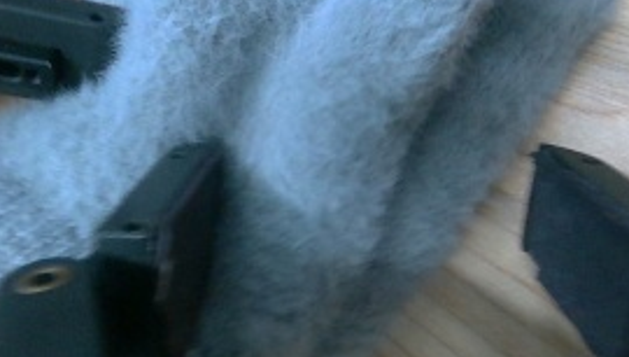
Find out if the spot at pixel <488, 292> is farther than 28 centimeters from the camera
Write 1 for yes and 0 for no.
0
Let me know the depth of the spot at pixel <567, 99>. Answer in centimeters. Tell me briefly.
About 11.7 centimeters from the camera.
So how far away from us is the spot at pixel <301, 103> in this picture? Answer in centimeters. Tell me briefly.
About 10.3 centimeters.
